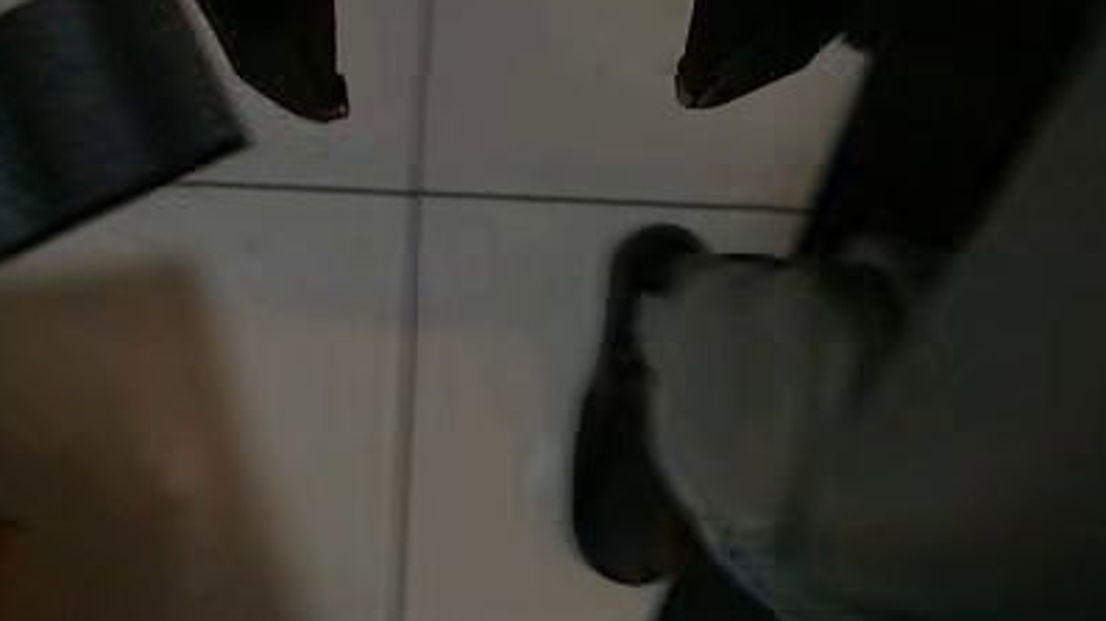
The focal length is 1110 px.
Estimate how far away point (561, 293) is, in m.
0.59
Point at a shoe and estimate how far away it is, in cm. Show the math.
Position in the image: (631, 530)
Opposite edges: (633, 586), (643, 232)
Apparent span = sqrt((643 - 633)**2 + (586 - 232)**2) = 354 px
True span ~ 18.5 cm
Depth = focal length * true span / apparent span = 1110 * 18.5 / 354 = 58.0 cm
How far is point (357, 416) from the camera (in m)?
0.58
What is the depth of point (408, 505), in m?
0.57
